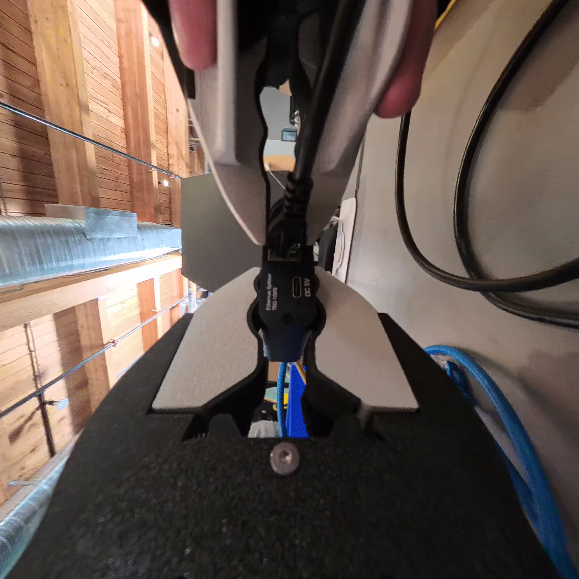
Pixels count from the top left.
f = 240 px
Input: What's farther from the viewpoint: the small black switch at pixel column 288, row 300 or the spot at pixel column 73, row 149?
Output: the spot at pixel column 73, row 149
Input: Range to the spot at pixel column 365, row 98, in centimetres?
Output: 7.5 cm
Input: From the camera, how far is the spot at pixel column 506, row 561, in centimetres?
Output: 3.7 cm
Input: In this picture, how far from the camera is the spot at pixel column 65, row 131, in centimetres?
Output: 212.2 cm
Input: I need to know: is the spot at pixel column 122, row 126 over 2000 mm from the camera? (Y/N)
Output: Y
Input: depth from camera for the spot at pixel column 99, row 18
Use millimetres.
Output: 3038 mm
